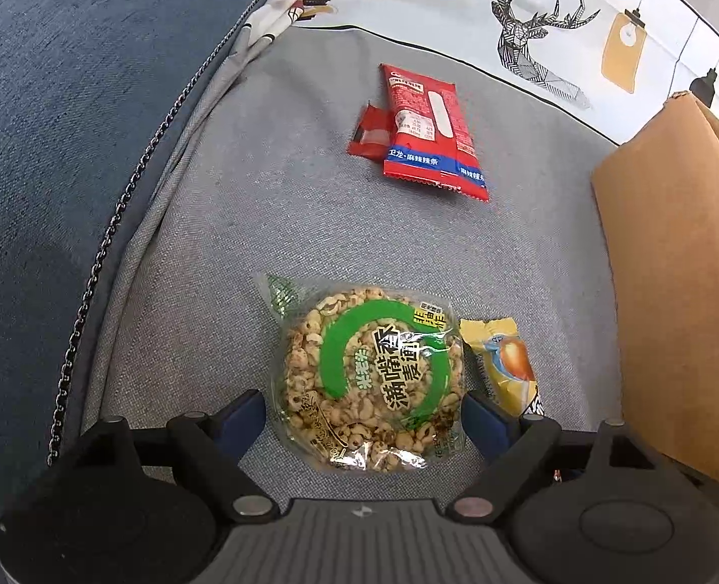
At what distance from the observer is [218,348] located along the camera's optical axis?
0.16m

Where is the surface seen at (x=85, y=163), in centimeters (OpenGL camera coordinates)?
(-10.7, 5.1, -11.1)

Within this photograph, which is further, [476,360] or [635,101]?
[635,101]

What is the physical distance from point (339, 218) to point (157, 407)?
5.38 inches

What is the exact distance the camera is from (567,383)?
197 millimetres

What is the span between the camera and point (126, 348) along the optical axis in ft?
0.49

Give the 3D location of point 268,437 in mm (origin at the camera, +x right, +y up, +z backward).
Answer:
(-41, -64, -155)

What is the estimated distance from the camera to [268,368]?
16.6 cm

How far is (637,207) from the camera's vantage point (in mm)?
228

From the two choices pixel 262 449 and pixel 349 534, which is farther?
pixel 262 449

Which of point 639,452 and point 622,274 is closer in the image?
point 639,452

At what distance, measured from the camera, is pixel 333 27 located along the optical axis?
0.944ft

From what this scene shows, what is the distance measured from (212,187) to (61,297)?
0.362ft

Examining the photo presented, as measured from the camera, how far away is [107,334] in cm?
14.6

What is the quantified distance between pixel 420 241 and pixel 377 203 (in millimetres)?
33

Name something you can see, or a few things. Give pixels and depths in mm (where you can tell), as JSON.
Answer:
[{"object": "round clear-wrapped puffed-grain cake", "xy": [371, 378]}, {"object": "grey fabric sofa seat", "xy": [184, 252], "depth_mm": 177}]

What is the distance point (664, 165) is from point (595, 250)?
91 mm

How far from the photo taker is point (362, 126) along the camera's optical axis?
0.23m
